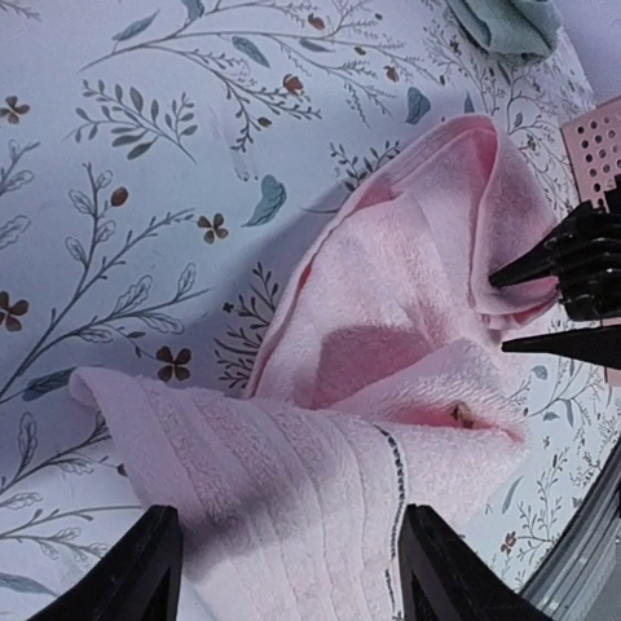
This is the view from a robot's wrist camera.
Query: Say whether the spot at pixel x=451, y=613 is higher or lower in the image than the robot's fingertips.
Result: In the image, the spot at pixel x=451, y=613 appears lower than the robot's fingertips.
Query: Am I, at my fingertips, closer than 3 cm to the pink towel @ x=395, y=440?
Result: no
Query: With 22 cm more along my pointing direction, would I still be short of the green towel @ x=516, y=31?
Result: yes
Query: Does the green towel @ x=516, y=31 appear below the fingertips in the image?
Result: No.
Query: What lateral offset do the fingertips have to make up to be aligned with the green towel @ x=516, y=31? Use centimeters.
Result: 18.2 cm to the right or so.
